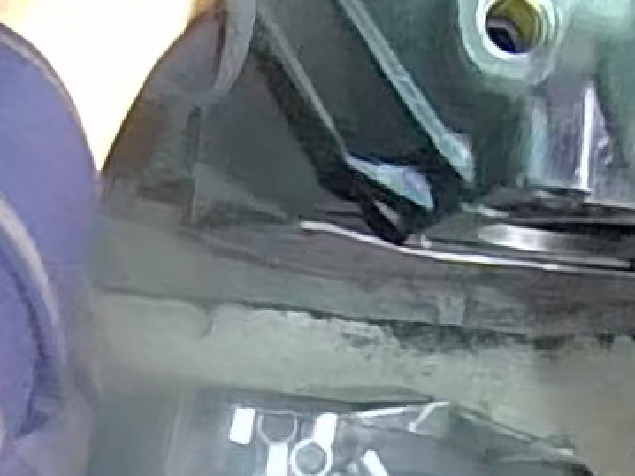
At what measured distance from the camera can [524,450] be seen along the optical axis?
0.71 meters

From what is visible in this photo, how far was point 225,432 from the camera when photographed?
2.308 feet

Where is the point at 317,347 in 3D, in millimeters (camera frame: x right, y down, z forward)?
(0, 74, 742)

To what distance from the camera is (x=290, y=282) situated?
2.429ft

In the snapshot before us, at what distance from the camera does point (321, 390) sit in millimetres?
742

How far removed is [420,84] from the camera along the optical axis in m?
0.47

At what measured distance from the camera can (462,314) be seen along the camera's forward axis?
2.448 ft

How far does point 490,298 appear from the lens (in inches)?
29.39

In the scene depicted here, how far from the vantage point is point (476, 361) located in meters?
0.75

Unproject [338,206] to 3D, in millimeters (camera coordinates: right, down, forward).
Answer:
(14, -20, 711)

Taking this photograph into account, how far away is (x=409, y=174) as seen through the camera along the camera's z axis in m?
0.54

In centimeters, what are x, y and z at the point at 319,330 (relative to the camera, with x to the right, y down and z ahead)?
(0.2, 6.2, 74.2)
